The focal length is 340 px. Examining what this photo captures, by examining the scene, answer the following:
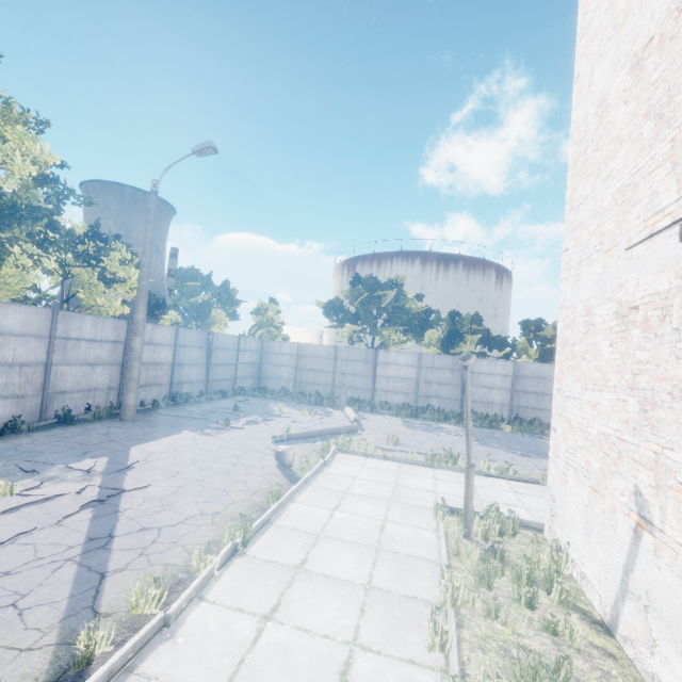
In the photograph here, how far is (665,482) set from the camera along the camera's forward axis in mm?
3521

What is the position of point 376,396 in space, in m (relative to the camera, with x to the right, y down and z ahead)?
(2.46, 3.85, 23.45)

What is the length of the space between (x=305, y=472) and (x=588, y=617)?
19.4 feet

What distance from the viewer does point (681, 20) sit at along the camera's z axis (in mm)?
3855

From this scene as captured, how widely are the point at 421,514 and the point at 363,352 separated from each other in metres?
16.9

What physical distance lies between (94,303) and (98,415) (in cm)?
965

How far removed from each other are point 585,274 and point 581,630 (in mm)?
5021

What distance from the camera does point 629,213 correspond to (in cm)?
459

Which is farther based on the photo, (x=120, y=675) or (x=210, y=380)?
(x=210, y=380)

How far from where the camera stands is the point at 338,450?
1098cm

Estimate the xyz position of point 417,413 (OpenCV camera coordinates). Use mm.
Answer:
(4235, 4057, 18953)

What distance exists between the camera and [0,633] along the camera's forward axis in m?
3.43

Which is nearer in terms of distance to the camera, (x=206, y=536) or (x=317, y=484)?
(x=206, y=536)

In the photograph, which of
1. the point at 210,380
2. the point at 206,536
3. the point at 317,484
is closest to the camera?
the point at 206,536

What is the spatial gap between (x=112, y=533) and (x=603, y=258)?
28.5 feet

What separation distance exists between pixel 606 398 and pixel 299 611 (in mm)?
4917

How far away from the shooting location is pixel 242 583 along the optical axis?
4.48 m

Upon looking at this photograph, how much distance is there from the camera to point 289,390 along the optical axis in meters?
23.7

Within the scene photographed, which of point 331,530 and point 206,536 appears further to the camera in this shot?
point 331,530

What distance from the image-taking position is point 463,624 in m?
4.11

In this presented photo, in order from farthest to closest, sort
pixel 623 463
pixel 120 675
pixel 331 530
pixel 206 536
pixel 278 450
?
pixel 278 450
pixel 331 530
pixel 206 536
pixel 623 463
pixel 120 675

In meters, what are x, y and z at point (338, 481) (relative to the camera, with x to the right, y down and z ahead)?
(-0.07, 3.46, 8.43)

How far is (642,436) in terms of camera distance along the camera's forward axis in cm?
395
